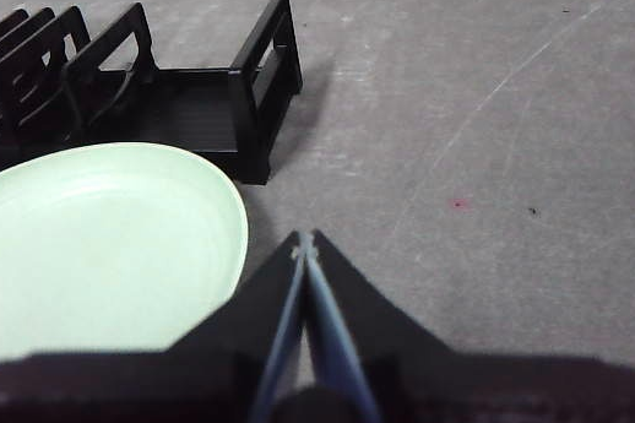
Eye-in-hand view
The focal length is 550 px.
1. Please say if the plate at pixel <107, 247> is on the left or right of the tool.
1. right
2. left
2.
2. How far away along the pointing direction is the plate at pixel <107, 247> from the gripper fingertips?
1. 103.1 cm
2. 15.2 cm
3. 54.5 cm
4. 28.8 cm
2.
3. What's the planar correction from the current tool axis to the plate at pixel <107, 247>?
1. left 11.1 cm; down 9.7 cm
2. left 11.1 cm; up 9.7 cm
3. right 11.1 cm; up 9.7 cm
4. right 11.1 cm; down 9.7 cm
1.
